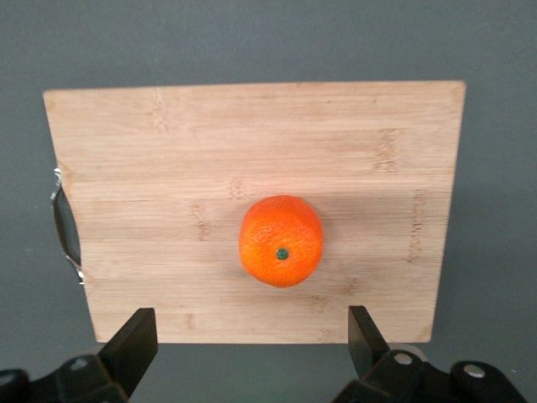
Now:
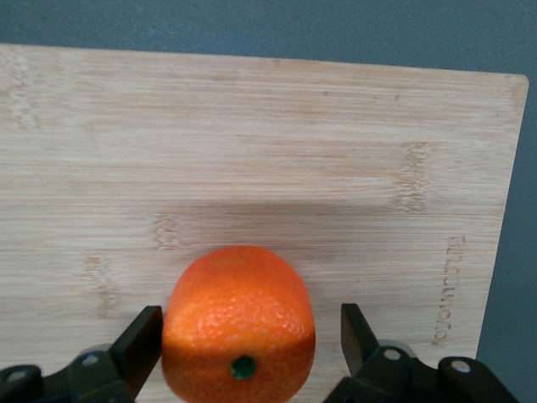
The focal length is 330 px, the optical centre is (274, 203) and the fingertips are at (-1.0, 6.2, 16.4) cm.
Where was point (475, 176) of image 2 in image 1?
[430, 148]
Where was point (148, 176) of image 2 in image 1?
[226, 156]
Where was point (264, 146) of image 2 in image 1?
[292, 135]
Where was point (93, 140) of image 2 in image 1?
[195, 136]
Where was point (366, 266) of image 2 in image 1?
[360, 209]
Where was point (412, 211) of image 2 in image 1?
[388, 173]
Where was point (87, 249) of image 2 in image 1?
[192, 199]
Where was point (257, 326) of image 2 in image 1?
[288, 231]
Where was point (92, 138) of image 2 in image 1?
[195, 135]
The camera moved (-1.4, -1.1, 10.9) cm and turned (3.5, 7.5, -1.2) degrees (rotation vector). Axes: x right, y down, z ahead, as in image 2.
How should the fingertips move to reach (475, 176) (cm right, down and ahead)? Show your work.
Match in image 1: (430, 148)
Lens distortion: small
Corrected for the turn = (430, 148) rotated by (-3.5, -7.5, 1.2) degrees = (380, 173)
Disparity in x = 380 - 475 = -95 px
Pixels from centre = 380 - 274 = 106 px
Depth = (focal length * move right - pixels from centre * move ahead) / disparity = (330 * (-1.4) - 106 * 10.9) / (-95) = (-462 - 1155.4) / (-95) = -1617.4 / (-95) = 17.0 cm
Right of the camera: about 10.5 cm
Down from the camera: about -1.5 cm
Offset = (right, down, depth) - fingertips = (10.5, -1.5, 17.0) - (-1.0, 6.2, 16.4) = (11.5, -7.7, 0.6) cm
Is that point where the fingertips would close? no
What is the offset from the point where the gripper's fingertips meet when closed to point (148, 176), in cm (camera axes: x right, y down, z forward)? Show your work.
Match in image 1: (226, 156)
Lens distortion: small
Corrected for the turn = (226, 156) rotated by (-3.5, -7.5, 1.2) degrees = (182, 174)
Disparity in x = 182 - 148 = 34 px
Pixels from centre = 182 - 274 = -92 px
Depth = (focal length * move right - pixels from centre * move ahead) / disparity = (330 * (-1.4) - (-92) * 10.9) / 34 = (-462 - (-1002.8)) / 34 = 540.8 / 34 = 15.9 cm
Right of the camera = (x - centre x) * depth / focal length = (148 - 274) * 15.9 / 330 = -6.1 cm
Down from the camera = (y - centre y) * depth / focal length = (176 - 203) * 15.9 / 330 = -1.3 cm
Offset = (right, down, depth) - fingertips = (-6.1, -1.3, 15.9) - (-1.0, 6.2, 16.4) = (-5.1, -7.5, -0.5) cm
Is that point where the fingertips would close? no
